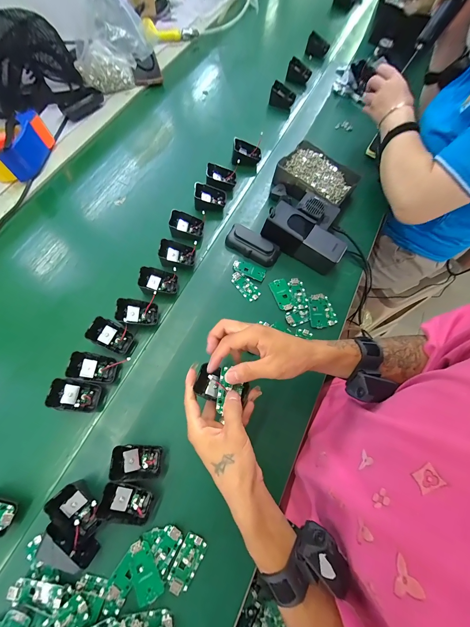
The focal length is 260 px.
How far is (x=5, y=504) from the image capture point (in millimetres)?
308

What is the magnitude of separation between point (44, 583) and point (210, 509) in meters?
0.22

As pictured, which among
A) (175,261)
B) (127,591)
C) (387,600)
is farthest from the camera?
(175,261)

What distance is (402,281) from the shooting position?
800mm

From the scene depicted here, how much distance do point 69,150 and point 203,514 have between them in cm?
77.5

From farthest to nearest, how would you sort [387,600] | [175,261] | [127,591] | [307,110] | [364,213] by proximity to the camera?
[307,110] → [364,213] → [175,261] → [127,591] → [387,600]

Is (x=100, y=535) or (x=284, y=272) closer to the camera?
(x=100, y=535)

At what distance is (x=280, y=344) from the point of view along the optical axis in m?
0.31

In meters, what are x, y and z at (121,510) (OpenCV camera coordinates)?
(-0.152, 0.264, 0.314)

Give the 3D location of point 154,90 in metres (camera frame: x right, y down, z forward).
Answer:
(-0.231, -0.621, 0.744)

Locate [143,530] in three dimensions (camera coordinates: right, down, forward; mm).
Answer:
(-127, 298, 324)

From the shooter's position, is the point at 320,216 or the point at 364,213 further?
the point at 364,213

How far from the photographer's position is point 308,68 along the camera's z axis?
31.40 inches

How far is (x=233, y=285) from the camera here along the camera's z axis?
1.616 feet

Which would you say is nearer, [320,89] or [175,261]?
[175,261]

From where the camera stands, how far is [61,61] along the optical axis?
65.6 cm

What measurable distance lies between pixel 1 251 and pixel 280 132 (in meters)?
0.80

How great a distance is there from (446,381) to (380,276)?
0.58 m

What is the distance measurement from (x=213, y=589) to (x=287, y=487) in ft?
0.64

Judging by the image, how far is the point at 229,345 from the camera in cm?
31.3

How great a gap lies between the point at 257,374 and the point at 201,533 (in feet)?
0.80

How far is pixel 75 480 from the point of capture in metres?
0.33

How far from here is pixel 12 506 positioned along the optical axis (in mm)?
310
